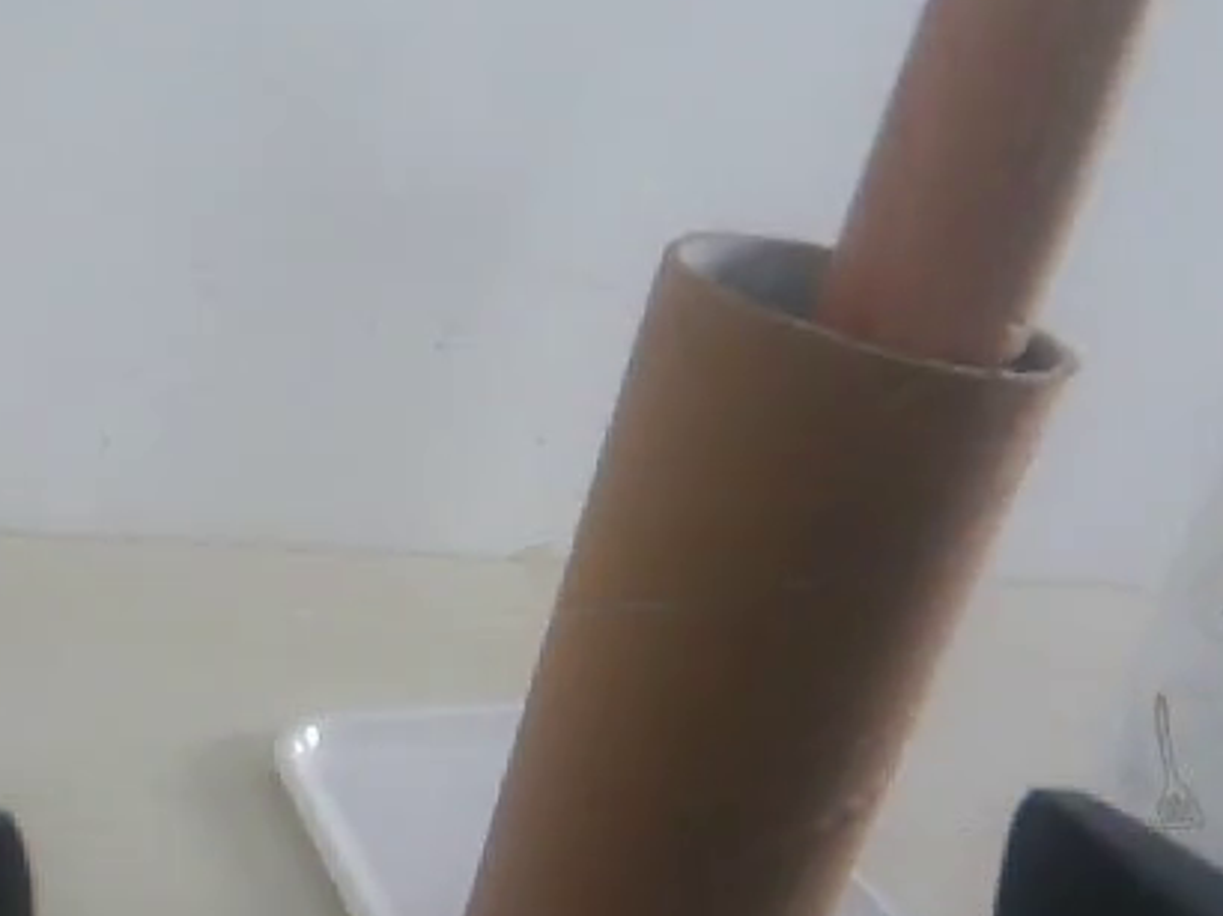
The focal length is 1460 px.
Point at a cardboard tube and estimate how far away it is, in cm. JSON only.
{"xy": [800, 493], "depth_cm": 16.2}
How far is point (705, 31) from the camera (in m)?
0.65
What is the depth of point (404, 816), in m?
0.52
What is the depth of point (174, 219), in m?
0.61
